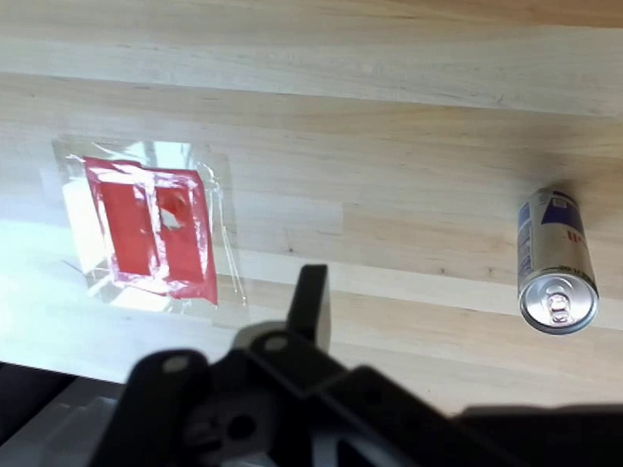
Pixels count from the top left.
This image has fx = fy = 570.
- From the camera, how far is point (418,135)? Round it.
- 49 cm
- Which is further into the scene, point (190,8) or point (44,337)?
- point (44,337)
- Compared with point (479,40), is point (469,300) closer to the camera?
- no
- What's the straight distance from point (479,40) over to point (190,8)? Round it.
- 25 cm
- Work out how far point (469,300) is from point (44,337). Round it.
- 55 cm
- Any idea how far point (196,265) is from point (553,256)? Round it.
- 39 cm
